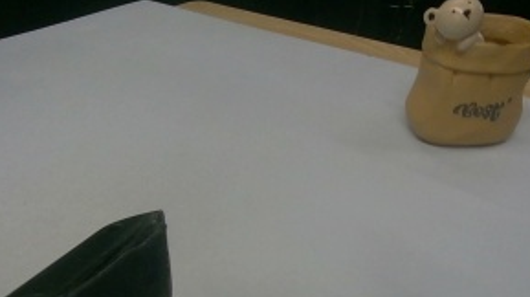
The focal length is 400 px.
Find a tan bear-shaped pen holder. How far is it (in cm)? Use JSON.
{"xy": [481, 44], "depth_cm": 24.9}
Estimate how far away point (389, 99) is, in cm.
35.8
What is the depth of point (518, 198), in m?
0.26
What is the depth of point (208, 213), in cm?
24.7
